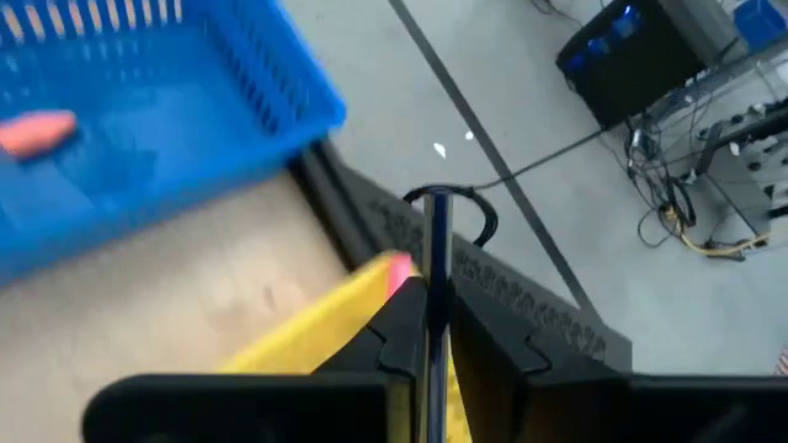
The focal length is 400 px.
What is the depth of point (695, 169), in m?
2.182
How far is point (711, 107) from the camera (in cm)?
255.5
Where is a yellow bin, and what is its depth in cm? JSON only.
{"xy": [333, 321], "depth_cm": 13.3}
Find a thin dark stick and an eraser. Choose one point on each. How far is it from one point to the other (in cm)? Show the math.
Thin dark stick: pixel (434, 234), depth ≈ 10.1 cm
Eraser: pixel (36, 133), depth ≈ 15.0 cm
Offset in the image plane ≈ 15.0 cm
Depth offset = 15.0 - 10.1 = 4.9 cm
Distance = √(offset in the image plane² + depth offset²) = √(15.0² + 4.9²) = 15.8 cm
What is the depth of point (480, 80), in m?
1.678
